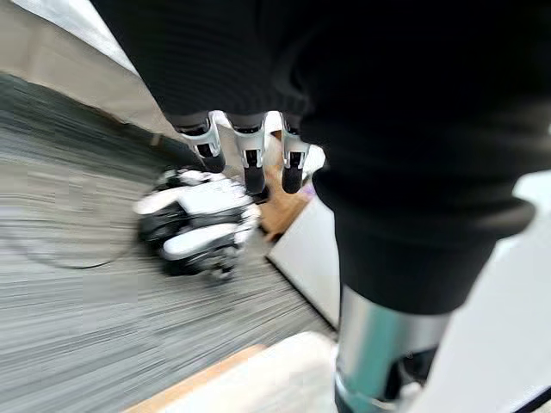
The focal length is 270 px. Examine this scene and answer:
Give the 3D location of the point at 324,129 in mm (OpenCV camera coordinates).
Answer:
(10, -21, 61)

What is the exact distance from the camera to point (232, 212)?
3.413 feet

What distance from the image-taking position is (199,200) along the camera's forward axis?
3.277 feet

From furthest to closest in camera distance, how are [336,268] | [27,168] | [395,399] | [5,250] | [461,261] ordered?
[336,268], [27,168], [5,250], [395,399], [461,261]

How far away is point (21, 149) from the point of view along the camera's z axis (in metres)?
0.937

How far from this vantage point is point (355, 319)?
0.081m

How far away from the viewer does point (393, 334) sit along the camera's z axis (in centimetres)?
7.3

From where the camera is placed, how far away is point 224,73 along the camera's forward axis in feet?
0.233

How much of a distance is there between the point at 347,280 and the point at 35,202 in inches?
42.56

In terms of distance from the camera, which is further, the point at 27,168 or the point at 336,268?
the point at 336,268

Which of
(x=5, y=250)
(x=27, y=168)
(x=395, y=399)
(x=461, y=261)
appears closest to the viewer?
(x=461, y=261)

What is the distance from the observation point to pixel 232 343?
0.971 meters

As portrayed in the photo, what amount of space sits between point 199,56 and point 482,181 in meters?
0.070

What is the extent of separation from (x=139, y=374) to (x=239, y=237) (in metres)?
0.512

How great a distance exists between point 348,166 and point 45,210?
1.071 m

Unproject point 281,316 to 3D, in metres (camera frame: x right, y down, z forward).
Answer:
(-0.002, 0.461, 1.318)

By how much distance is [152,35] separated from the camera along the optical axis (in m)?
0.063

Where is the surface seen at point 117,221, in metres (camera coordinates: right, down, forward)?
(-0.617, -0.003, 1.017)

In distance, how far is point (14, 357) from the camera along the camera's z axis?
0.535 m

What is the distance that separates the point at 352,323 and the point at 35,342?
780 millimetres

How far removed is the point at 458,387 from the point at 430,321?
0.998 ft

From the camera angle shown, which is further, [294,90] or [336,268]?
[336,268]
